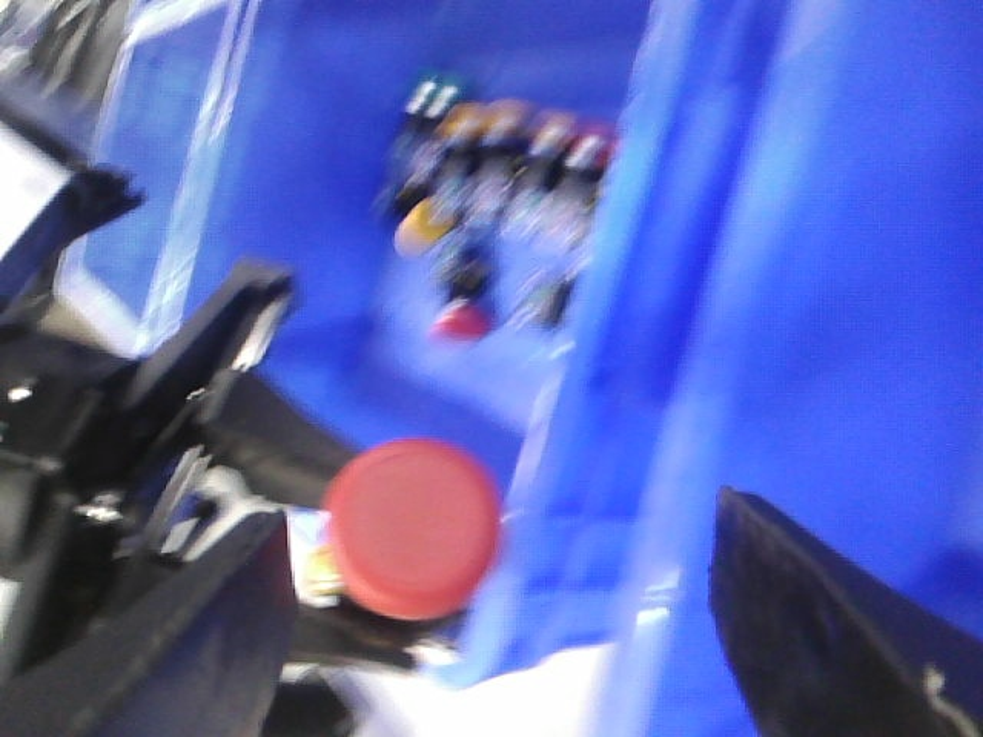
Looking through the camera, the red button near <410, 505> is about 14.6 cm away.
